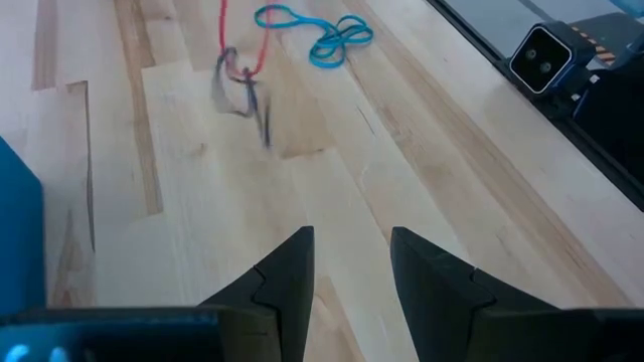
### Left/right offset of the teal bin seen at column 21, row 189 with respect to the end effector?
Left: 19.5 centimetres

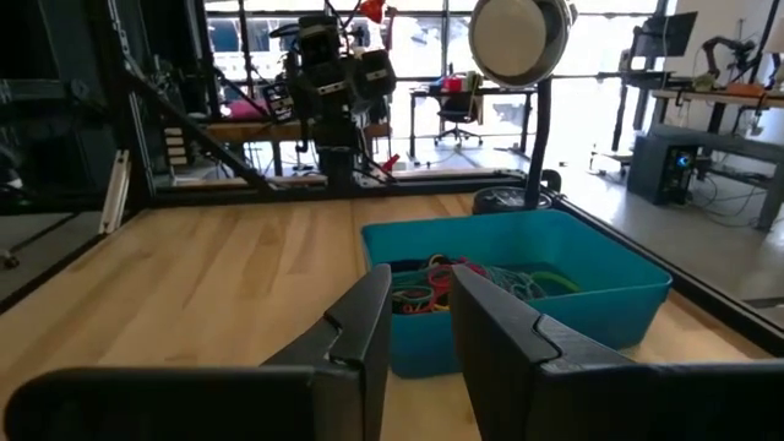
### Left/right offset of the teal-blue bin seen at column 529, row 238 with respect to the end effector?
Right: 16.7 centimetres

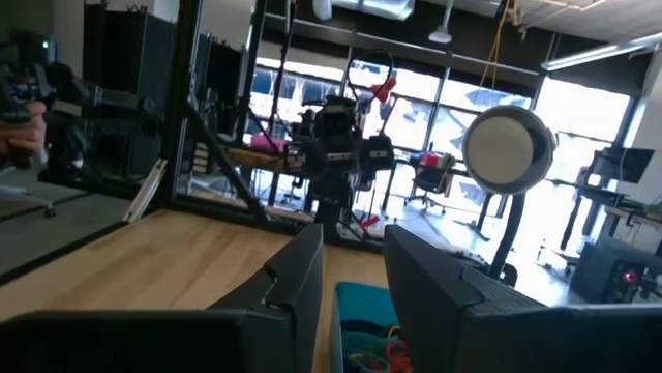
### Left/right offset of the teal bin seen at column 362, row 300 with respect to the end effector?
Right: 3.3 centimetres

